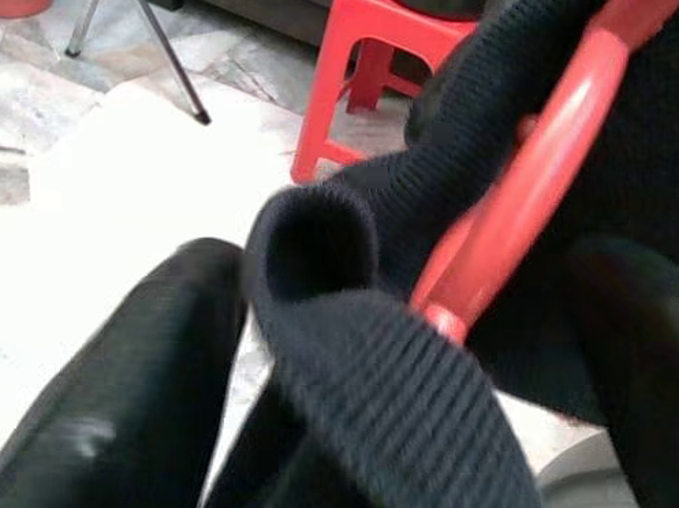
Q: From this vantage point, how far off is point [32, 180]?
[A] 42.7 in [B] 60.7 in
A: [A] 42.7 in
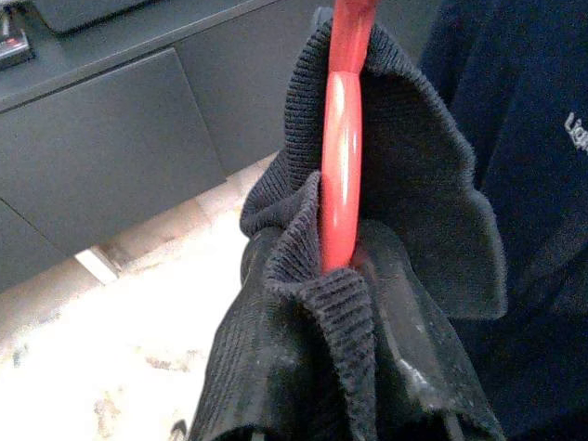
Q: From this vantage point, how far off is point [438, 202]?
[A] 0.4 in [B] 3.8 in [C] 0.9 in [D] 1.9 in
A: [B] 3.8 in
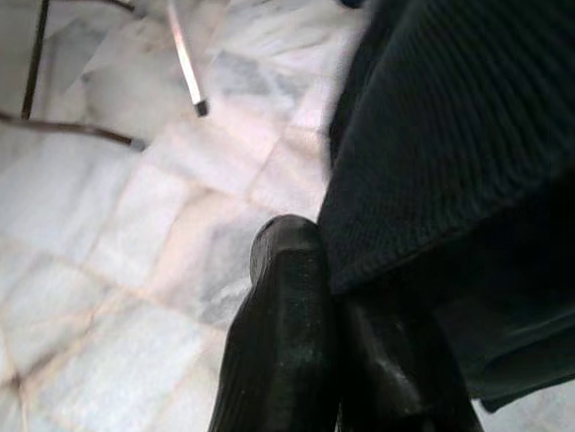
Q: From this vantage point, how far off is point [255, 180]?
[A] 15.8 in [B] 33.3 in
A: [B] 33.3 in
